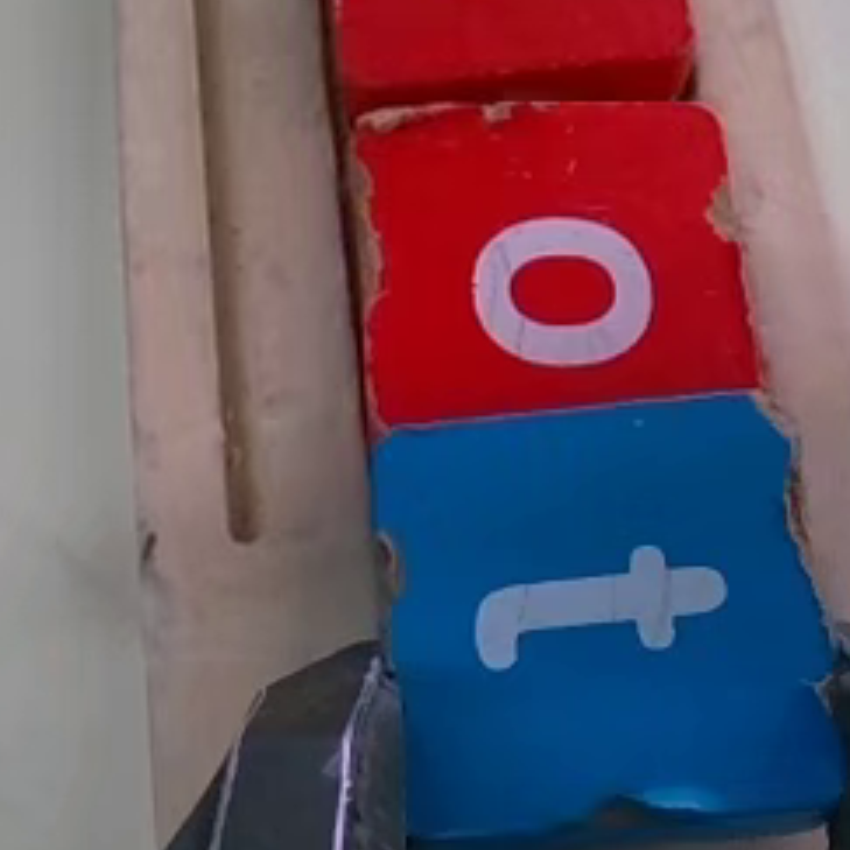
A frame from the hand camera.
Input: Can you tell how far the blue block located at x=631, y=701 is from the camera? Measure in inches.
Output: 3.7 in.
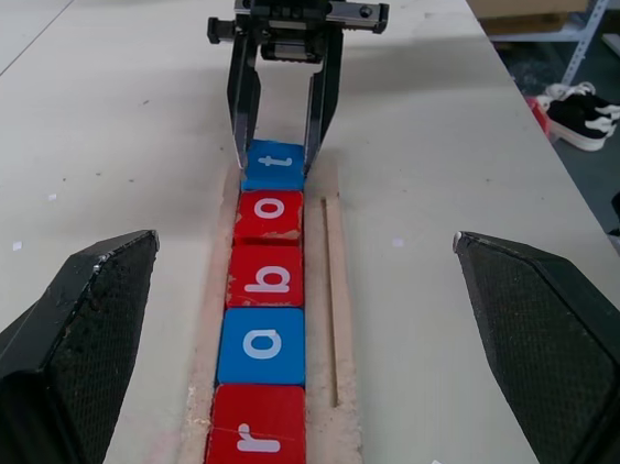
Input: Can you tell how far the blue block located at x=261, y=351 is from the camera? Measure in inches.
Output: 6.2 in.
